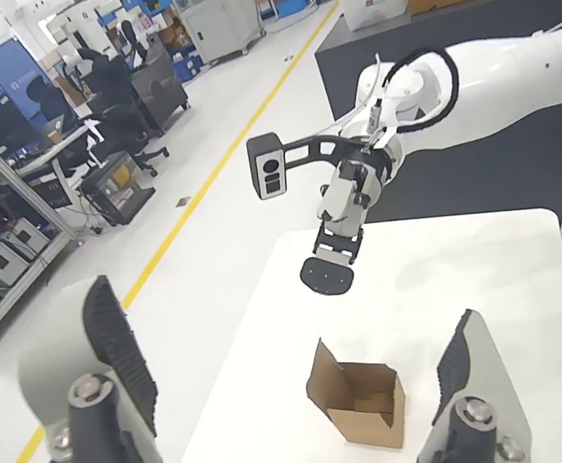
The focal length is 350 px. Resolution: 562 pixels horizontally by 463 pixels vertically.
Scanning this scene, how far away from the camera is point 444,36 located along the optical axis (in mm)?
1028

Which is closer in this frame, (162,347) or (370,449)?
(370,449)

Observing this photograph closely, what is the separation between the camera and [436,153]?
1.288 m

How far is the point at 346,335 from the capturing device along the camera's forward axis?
0.619 meters

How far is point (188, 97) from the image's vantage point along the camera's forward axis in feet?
16.672

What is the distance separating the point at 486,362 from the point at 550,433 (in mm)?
457

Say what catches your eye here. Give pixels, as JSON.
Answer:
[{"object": "carton", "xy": [362, 402]}]

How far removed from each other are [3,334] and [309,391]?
10.474ft

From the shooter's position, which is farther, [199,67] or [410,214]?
[199,67]

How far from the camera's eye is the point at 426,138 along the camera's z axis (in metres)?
0.435

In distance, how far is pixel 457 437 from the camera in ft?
0.231

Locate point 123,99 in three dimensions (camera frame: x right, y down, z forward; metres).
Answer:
(-1.695, -1.410, 3.976)

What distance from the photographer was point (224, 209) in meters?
2.607

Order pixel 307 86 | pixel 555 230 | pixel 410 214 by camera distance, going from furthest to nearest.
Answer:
pixel 307 86 → pixel 410 214 → pixel 555 230

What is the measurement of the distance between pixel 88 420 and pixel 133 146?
4.127 meters

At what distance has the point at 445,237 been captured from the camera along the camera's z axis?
0.701 metres

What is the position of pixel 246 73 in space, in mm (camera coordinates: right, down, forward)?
(-478, -2146, 5161)

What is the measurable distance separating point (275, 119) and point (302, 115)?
293mm
